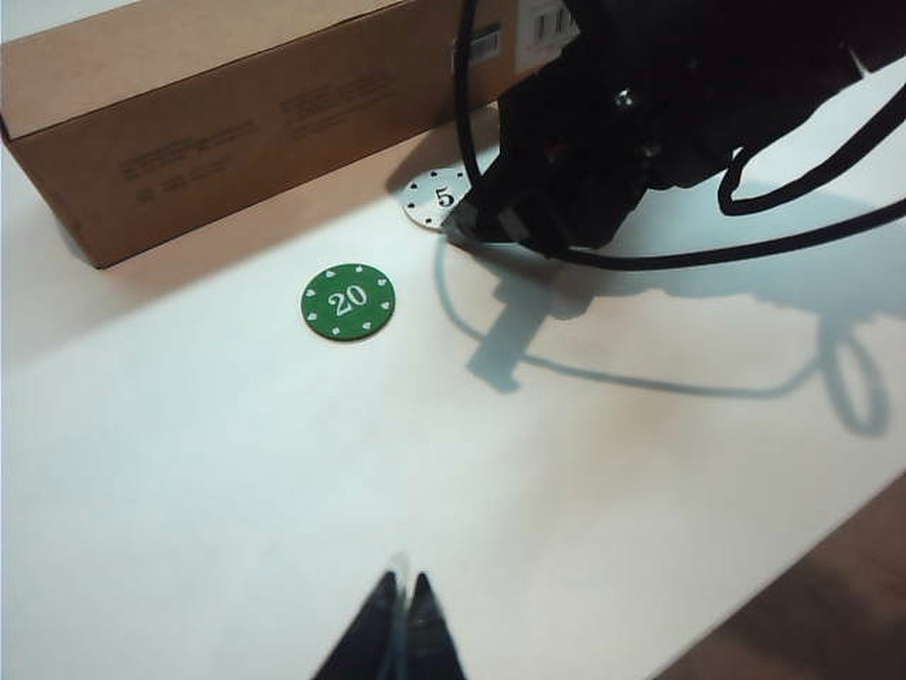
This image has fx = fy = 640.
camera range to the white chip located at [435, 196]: 0.296 meters
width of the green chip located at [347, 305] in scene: 0.038 meters
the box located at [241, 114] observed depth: 0.260 meters
